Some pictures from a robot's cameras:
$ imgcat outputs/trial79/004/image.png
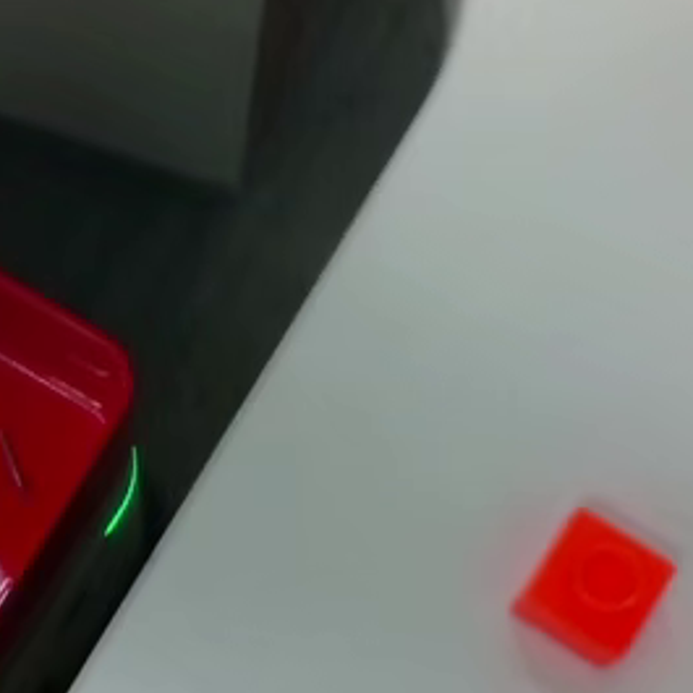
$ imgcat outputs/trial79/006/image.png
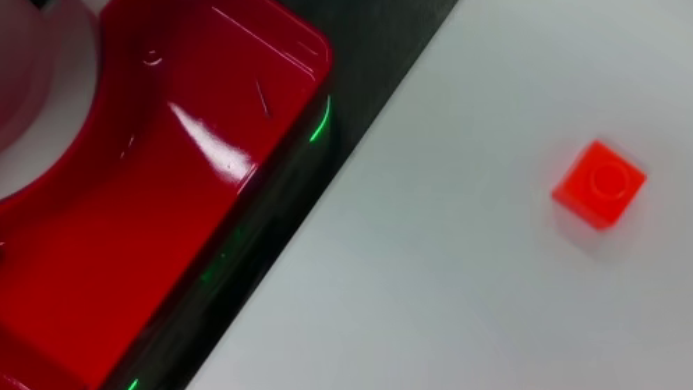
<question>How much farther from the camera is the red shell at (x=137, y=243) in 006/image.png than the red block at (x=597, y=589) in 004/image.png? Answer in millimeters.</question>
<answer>506 mm</answer>
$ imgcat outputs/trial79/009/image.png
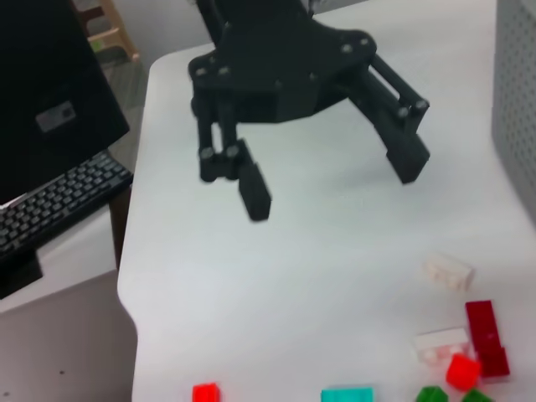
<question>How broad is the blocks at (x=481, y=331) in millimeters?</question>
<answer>About 16 mm</answer>
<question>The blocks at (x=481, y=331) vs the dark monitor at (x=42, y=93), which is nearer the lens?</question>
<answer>The blocks</answer>
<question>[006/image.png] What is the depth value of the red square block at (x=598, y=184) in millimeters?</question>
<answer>About 201 mm</answer>
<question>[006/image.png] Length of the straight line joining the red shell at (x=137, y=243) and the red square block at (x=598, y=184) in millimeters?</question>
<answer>About 581 mm</answer>
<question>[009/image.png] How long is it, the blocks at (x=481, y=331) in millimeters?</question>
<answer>About 47 mm</answer>
